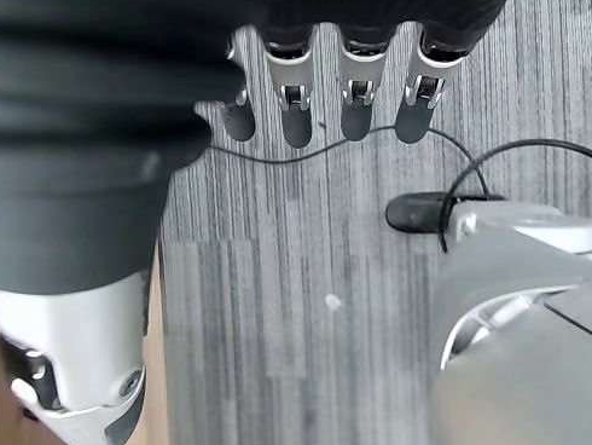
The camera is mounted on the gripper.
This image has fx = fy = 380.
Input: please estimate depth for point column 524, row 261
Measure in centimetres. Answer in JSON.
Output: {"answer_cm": 22.5}
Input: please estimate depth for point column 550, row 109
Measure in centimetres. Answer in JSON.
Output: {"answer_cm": 59.0}
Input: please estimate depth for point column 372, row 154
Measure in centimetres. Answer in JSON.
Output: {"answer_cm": 63.9}
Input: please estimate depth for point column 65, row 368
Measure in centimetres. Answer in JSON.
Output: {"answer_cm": 6.9}
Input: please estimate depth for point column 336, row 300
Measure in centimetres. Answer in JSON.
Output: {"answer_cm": 65.9}
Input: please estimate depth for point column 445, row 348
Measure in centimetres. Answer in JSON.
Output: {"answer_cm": 17.7}
